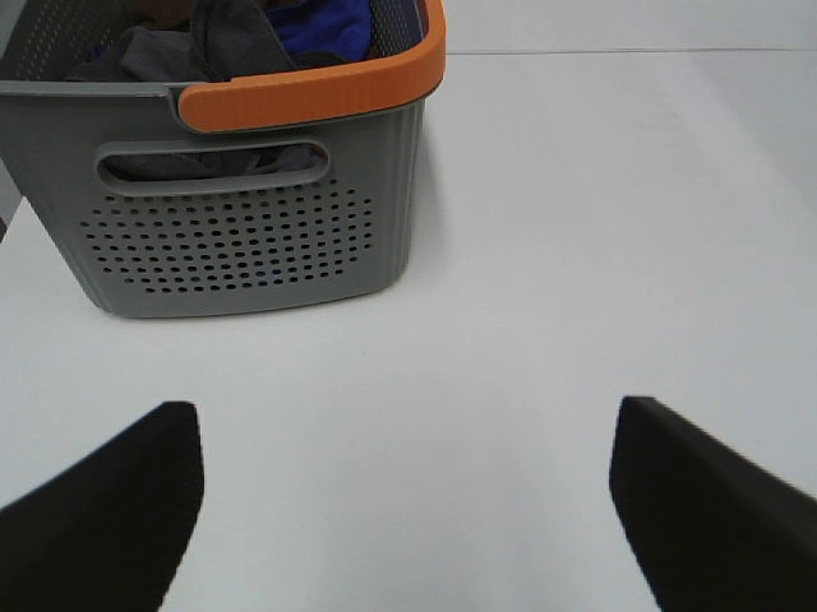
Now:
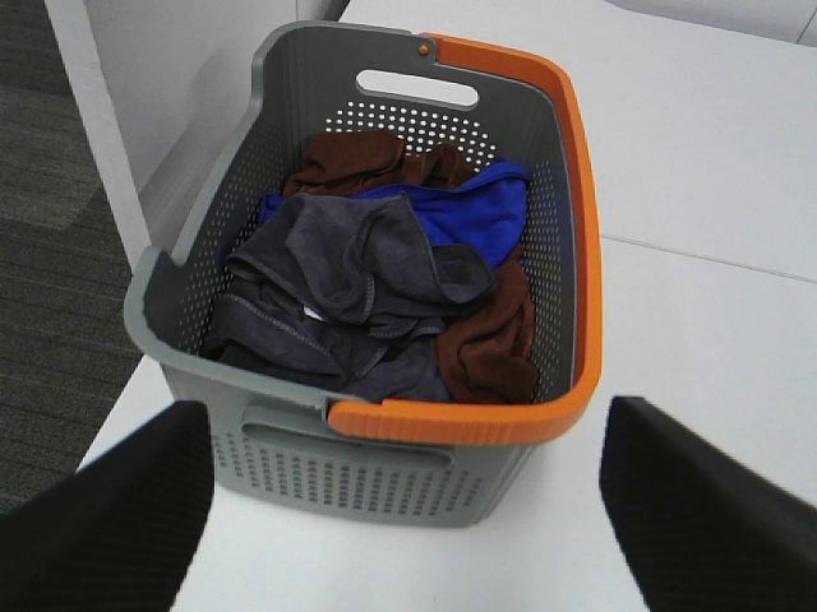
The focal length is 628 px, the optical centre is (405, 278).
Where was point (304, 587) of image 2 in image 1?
[229, 377]
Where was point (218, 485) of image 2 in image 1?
[115, 319]
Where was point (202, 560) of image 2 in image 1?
[113, 382]
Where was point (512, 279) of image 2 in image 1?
hidden
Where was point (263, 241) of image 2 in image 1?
[96, 69]
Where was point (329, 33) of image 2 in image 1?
out of view
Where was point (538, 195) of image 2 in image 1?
out of view
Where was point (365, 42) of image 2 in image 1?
out of view
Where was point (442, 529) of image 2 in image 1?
[358, 301]
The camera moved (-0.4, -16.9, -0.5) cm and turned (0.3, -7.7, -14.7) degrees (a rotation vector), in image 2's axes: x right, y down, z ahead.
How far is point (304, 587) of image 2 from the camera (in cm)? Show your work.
In image 1: (229, 377)
Lens distortion: small
With the camera's turn undone = (229, 377) rotated by (-0.3, 7.7, 14.7) degrees = (297, 341)
Disparity in y = 341 − 587 = -246 px
Pixels from centre = 341 − 278 = 63 px
Depth = (focal length × move down − pixels from centre × move ahead) / disparity = (628 × (-16.9) − 63 × (-0.5)) / (-246) = (-10613.2 − (-31.5)) / (-246) = -10581.7 / (-246) = 43.0 cm
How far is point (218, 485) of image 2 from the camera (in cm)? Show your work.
In image 1: (115, 319)
Lens distortion: small
With the camera's turn undone = (115, 319) rotated by (-0.3, 7.7, 14.7) degrees = (210, 259)
Disparity in y = 259 − 485 = -226 px
Pixels from centre = 259 − 278 = -19 px
Depth = (focal length × move down − pixels from centre × move ahead) / disparity = (628 × (-16.9) − (-19) × (-0.5)) / (-226) = (-10613.2 − 9.5) / (-226) = -10622.7 / (-226) = 47.0 cm
